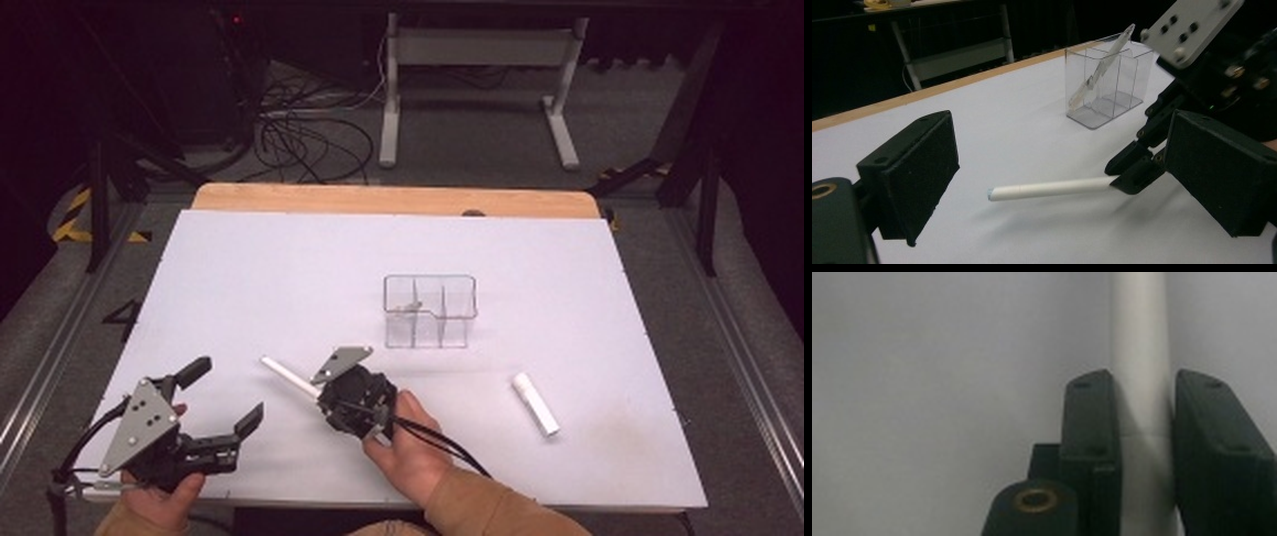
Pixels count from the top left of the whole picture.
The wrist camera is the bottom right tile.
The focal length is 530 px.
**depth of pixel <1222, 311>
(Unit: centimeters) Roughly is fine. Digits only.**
15

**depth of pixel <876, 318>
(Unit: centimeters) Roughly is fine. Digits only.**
15

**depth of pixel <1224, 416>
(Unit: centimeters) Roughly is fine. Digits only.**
8

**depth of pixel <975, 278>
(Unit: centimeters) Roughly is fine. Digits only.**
16

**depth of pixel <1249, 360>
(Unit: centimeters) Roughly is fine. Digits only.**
14

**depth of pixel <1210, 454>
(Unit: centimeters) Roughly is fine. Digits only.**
7

